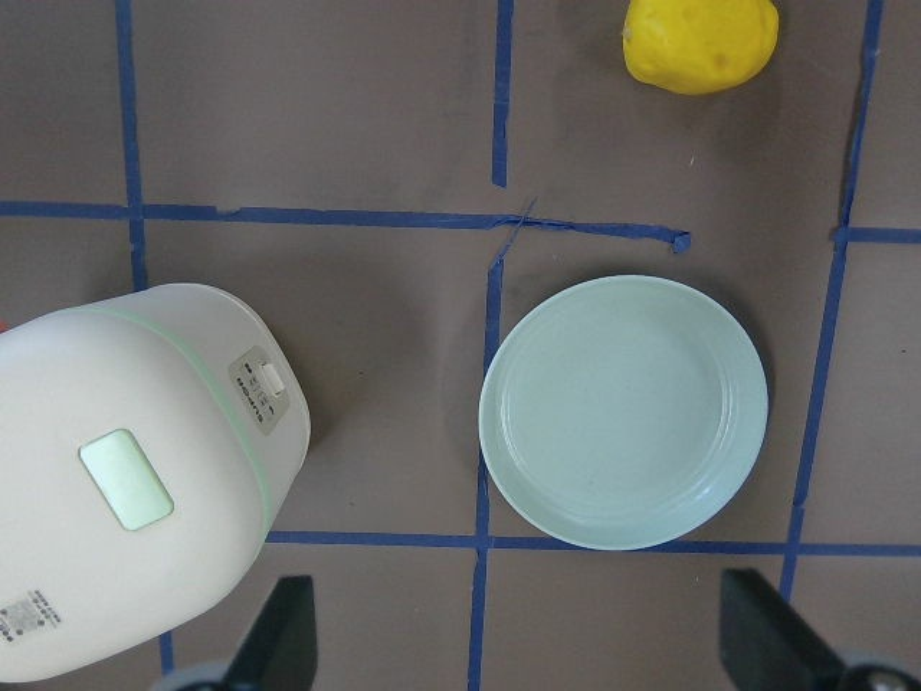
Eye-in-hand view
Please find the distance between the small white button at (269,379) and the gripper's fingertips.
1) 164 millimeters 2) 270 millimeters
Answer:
2
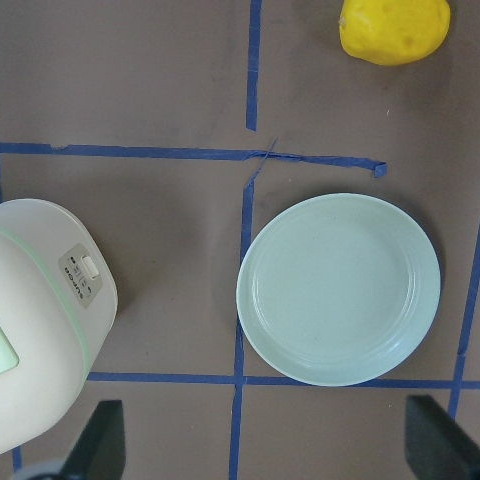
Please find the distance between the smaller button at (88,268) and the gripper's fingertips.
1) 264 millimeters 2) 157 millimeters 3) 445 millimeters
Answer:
1
